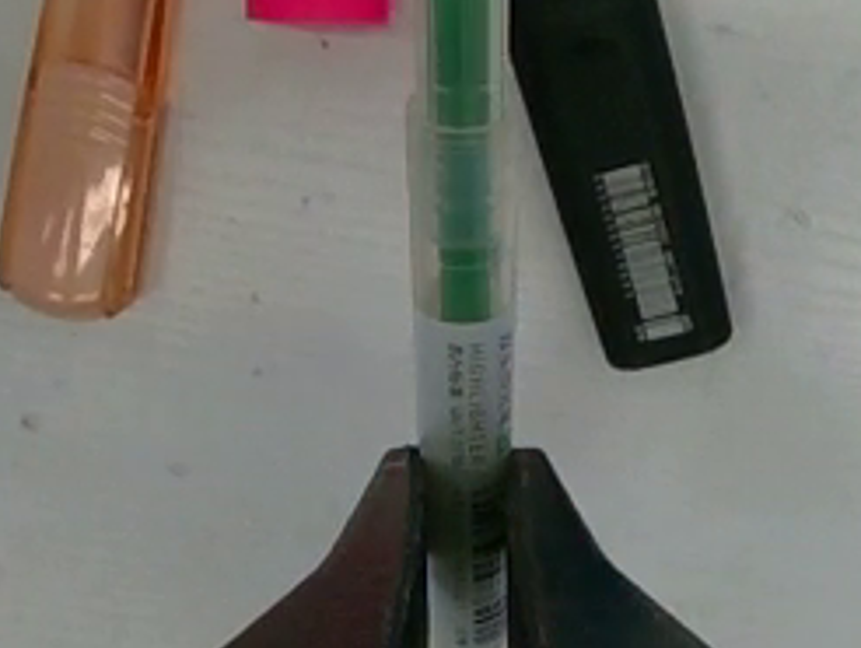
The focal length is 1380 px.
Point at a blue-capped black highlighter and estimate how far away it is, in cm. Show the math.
Position in the image: (593, 68)
Edges: (523, 88), (665, 51)
Apparent size = sqrt((665 - 523)^2 + (88 - 51)^2) = 147 px
Physical size: about 2.5 cm
Distance = focal length * physical size / apparent size = 1380 * 2.5 / 147 = 23.5 cm
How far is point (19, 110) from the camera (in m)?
0.265
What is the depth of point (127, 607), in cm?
29.2
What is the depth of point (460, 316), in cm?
12.7
